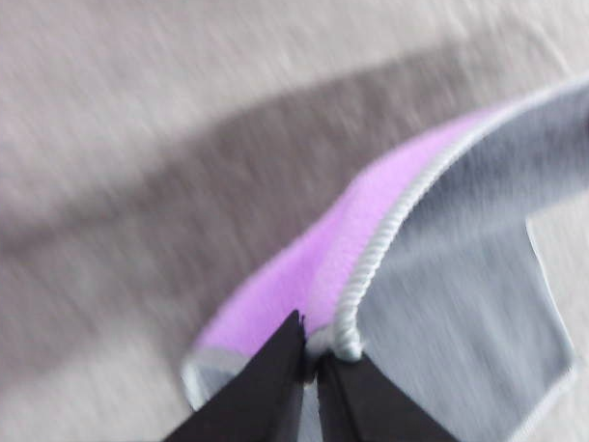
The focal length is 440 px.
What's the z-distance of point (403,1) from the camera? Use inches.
9.7 inches.
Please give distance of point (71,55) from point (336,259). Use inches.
4.8 inches.
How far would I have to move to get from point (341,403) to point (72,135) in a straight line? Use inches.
5.2 inches.
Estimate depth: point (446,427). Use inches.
8.8 inches.
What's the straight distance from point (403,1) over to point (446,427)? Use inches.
9.1 inches.
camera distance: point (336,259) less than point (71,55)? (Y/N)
Y.
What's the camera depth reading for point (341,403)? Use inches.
3.1 inches.
